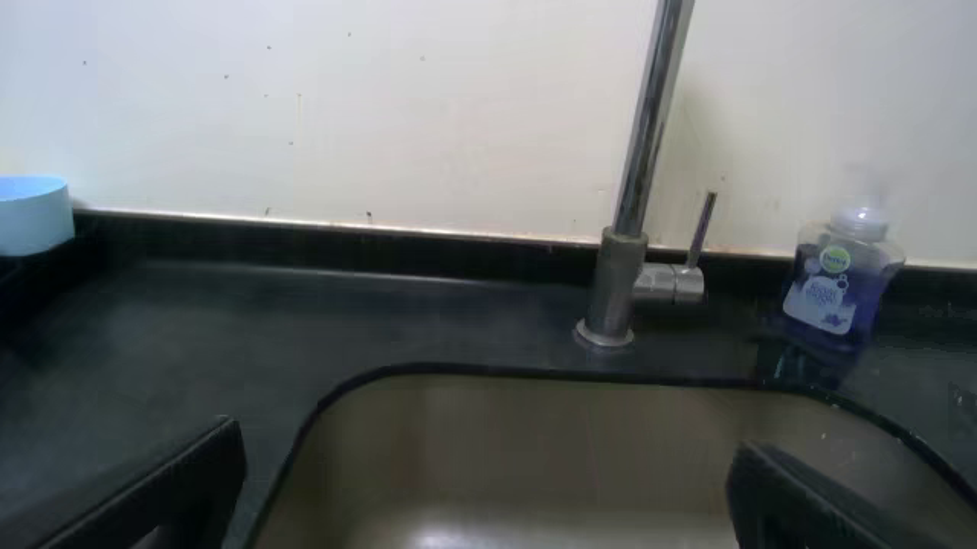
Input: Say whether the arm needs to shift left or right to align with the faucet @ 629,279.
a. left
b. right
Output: b
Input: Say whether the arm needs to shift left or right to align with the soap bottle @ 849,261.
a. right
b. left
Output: a
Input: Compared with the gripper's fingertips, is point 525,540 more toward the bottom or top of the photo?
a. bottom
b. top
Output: a
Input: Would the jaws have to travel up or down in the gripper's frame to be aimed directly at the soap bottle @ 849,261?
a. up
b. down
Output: b
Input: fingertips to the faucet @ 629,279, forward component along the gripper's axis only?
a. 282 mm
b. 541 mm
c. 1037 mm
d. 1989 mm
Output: a
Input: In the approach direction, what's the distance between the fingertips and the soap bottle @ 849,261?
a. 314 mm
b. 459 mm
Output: a
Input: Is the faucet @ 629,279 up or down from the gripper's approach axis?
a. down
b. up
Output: a
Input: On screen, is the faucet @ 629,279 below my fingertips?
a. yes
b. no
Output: b
